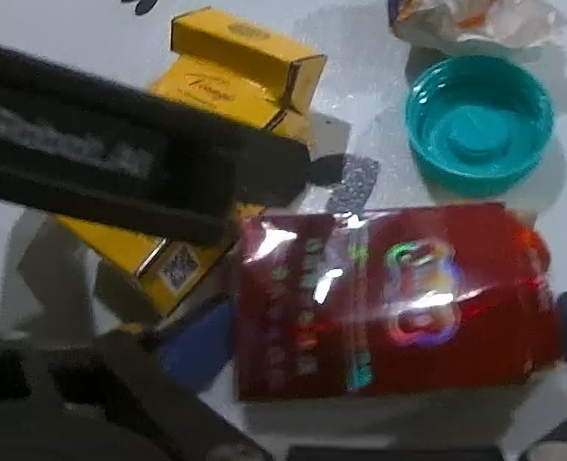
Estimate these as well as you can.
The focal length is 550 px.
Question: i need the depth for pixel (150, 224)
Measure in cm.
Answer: Maybe 11.2 cm.

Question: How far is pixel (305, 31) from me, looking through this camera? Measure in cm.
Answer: Looks like 22.4 cm.

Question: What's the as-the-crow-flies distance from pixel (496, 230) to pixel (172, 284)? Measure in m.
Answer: approx 0.092 m

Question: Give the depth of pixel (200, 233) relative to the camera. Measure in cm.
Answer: It's about 11.8 cm away.

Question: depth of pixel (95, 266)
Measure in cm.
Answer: Looks like 20.1 cm.

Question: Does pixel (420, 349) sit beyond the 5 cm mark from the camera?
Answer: yes

